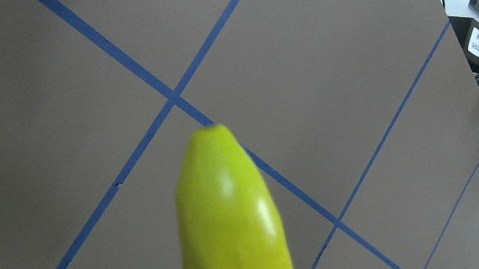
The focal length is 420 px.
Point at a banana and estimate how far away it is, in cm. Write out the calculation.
Location: (232, 235)
Endpoints: (178, 222), (278, 212)
Span in pixels = √((278 − 178)² + (222 − 212)²) = 100 px
Physical span ≈ 4.3 cm
Distance from the camera = focal length × physical span ÷ span in pixels = 420 × 4.3 ÷ 100 = 18.1 cm
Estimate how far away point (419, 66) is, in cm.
70.3
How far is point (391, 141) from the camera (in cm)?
70.3
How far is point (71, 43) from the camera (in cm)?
35.8
